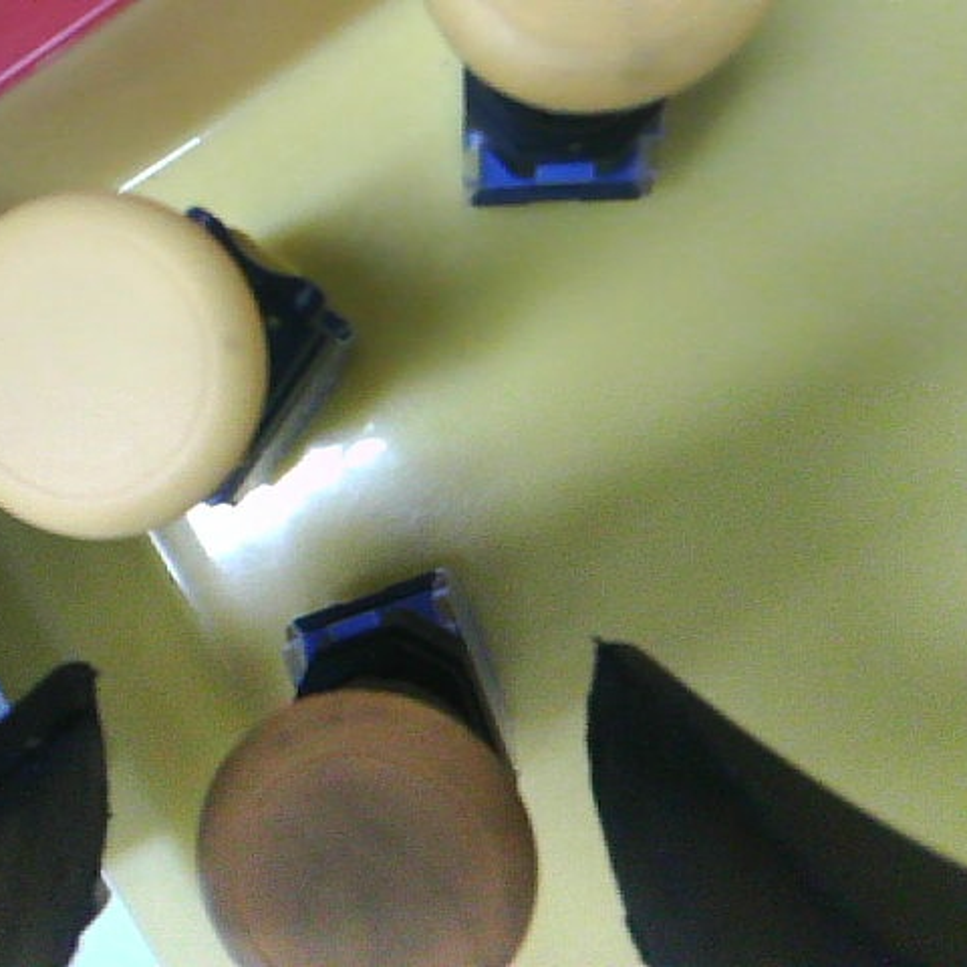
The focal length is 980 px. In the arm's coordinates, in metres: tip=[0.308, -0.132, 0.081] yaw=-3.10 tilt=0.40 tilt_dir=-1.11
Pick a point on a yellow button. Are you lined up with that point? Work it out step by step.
Yellow button: at (97, 341)
Spot straight below the gripper: (354, 730)
Gap right in the picture ≈ -0.026 m
Gap up in the picture ≈ 0.046 m
Picture right, in the arm's axes = (cos(yaw), sin(yaw)) = (cos(-3.10), sin(-3.10)) = (-0.999, -0.042)
Picture up, in the arm's axes = (-sin(yaw), cos(yaw)) = (0.042, -0.999)
Move = gap right × picture right + gap up × picture up = -0.026 × (-0.999, -0.042) + 0.046 × (0.042, -0.999) = (0.028, -0.045) m
New position = tip + move = (0.308, -0.132) + (0.028, -0.045) = (0.336, -0.177) m
Distance to move = √(0.028² + (-0.045)²) = 0.053 m
Lined up (within 0.02 m)? 0.053 ≥ 0.02, so no
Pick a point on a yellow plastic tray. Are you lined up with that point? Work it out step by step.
Yellow plastic tray: at (679, 422)
Spot straight below the gripper: (354, 730)
Gap right in the picture ≈ 0.049 m
Gap up in the picture ≈ 0.037 m
Picture right, in the arm's axes = (cos(yaw), sin(yaw)) = (cos(-3.10), sin(-3.10)) = (-0.999, -0.042)
Picture up, in the arm's axes = (-sin(yaw), cos(yaw)) = (0.042, -0.999)
Move = gap right × picture right + gap up × picture up = 0.049 × (-0.999, -0.042) + 0.037 × (0.042, -0.999) = (-0.047, -0.039) m
New position = tip + move = (0.308, -0.132) + (-0.047, -0.039) = (0.261, -0.171) m
Distance to move = √((-0.047)² + (-0.039)²) = 0.061 m
Lined up (within 0.02 m)? 0.061 ≥ 0.02, so no
